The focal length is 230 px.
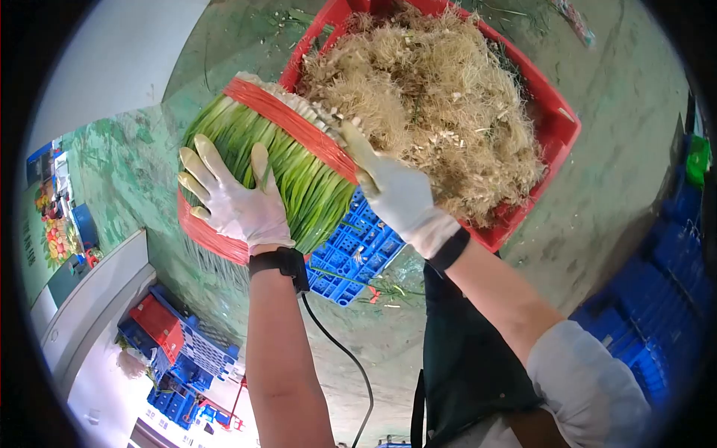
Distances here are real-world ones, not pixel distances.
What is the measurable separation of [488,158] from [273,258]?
416 mm

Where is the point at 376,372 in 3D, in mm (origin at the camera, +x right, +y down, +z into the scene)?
(30, 989, 1312)

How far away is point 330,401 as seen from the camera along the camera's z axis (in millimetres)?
1921

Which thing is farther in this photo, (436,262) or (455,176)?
(455,176)

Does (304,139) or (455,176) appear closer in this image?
(304,139)

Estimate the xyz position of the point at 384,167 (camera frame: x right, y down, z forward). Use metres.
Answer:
(0.016, -0.072, 0.280)

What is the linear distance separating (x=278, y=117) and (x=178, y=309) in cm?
212.2

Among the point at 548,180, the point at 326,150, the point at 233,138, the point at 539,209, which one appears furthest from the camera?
the point at 539,209

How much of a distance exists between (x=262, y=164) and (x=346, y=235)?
1.066 ft

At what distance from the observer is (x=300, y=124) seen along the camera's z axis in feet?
0.87

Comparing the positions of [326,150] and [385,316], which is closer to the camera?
[326,150]

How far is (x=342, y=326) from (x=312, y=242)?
0.91m

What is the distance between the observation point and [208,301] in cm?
129.0

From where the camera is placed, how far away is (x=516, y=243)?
828 millimetres

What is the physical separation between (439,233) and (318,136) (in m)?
0.20

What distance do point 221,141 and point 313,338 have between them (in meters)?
1.33

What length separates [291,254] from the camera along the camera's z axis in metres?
0.29

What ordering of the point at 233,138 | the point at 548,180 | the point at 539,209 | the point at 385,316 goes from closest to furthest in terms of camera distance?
the point at 233,138
the point at 548,180
the point at 539,209
the point at 385,316

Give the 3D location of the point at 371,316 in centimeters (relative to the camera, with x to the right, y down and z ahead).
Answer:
(-0.1, 45.8, 109.2)

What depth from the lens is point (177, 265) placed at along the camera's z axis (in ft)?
3.50

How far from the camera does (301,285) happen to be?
30.2 cm

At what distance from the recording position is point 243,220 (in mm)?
252

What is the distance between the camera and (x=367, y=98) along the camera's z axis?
290 millimetres
